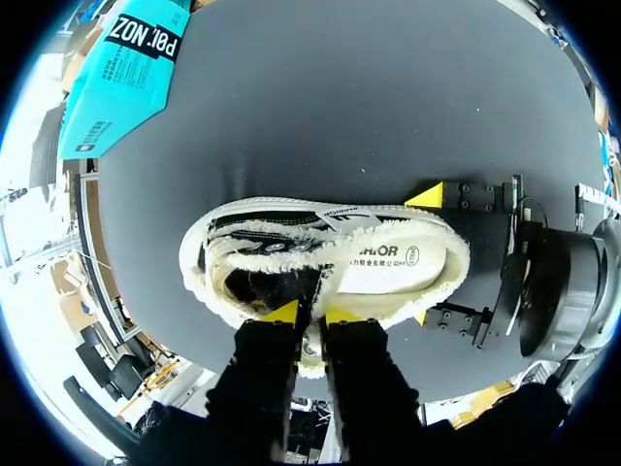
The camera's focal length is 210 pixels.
camera to point (261, 83) distance pls
Answer:
6.7 inches.
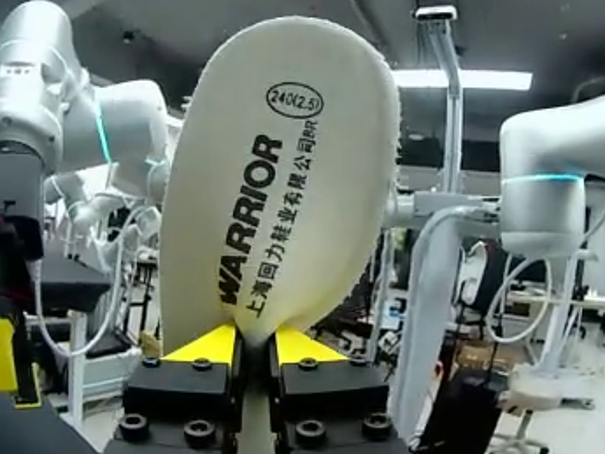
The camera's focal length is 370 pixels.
camera to the insole at (279, 200) distance pls
Answer:
4.6 inches.
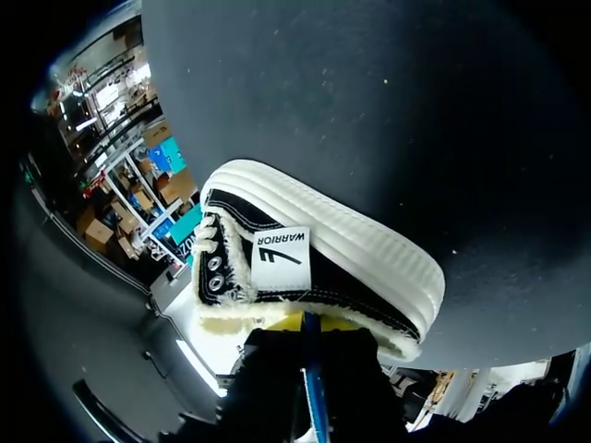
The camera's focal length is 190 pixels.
camera to the black fluffy shoe at (315, 268) distance pls
Answer:
4.1 inches.
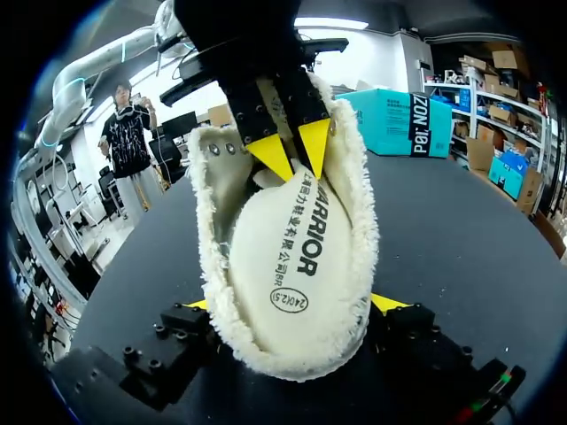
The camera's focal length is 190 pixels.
camera to point (411, 217) distance pls
Answer:
6.7 inches.
